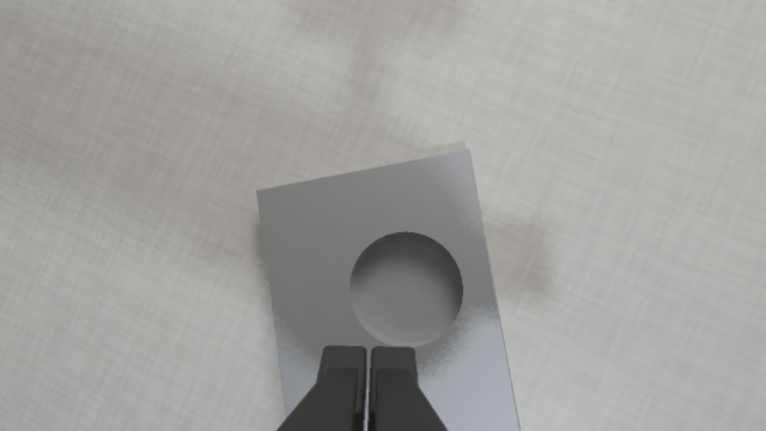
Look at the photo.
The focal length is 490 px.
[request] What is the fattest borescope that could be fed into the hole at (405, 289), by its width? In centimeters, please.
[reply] 3.7 centimetres
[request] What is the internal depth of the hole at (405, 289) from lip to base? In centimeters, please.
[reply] 0.9 centimetres
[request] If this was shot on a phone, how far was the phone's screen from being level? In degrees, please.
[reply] 11 degrees
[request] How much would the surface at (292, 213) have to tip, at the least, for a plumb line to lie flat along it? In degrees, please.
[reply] 90 degrees
